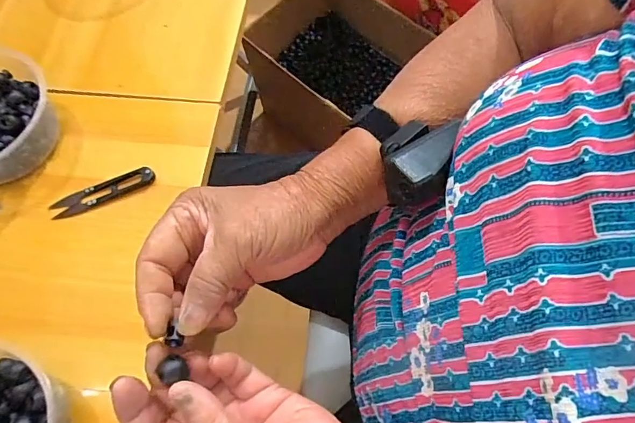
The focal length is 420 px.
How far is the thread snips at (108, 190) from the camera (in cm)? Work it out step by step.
Endpoints: (53, 216), (155, 176)
Physical size ≈ 10.9 cm
Apparent size = sqrt((155 - 53)^2 + (216 - 176)^2) = 110 px
Depth = focal length * physical size / apparent size = 420 * 10.9 / 110 = 41.6 cm
